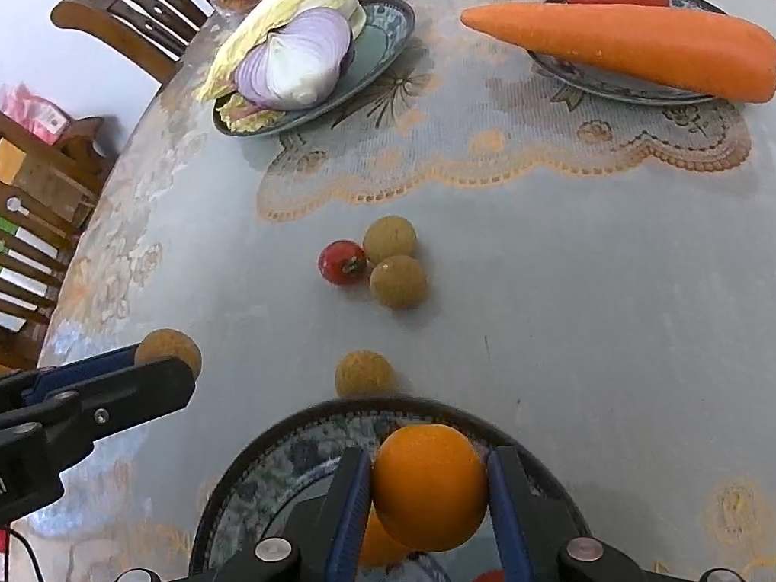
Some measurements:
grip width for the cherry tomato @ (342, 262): 2.4cm
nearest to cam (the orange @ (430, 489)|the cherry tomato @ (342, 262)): the orange
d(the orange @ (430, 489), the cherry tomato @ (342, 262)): 13.4cm
